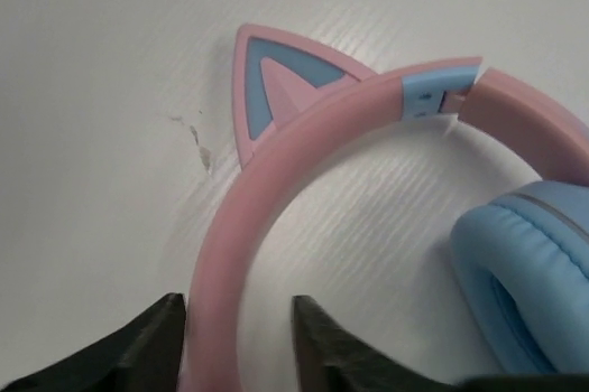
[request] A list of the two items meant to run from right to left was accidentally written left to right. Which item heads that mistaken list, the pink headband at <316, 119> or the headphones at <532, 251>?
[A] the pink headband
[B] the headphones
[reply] A
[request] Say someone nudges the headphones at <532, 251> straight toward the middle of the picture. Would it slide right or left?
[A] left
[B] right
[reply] A
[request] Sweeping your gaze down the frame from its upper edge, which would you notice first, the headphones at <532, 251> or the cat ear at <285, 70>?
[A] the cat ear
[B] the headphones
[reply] A
